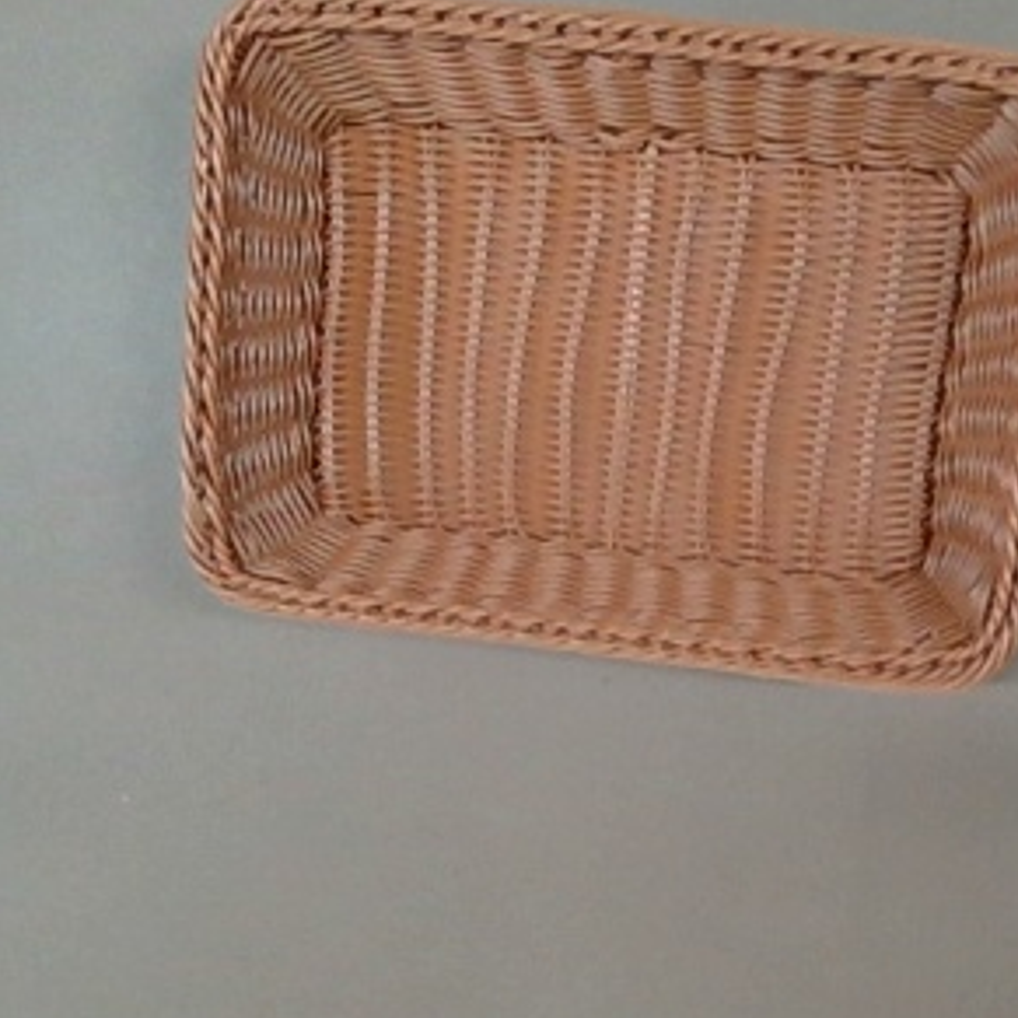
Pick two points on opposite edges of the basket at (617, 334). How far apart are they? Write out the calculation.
Real size ≈ 24.4 cm
Edge pixels: (592, 651), (652, 20)
Size in the image = √((652 − 592)² + (651 − 20)²) = 634 px
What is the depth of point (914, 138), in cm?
54.6
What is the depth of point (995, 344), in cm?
54.9
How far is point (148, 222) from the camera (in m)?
0.59
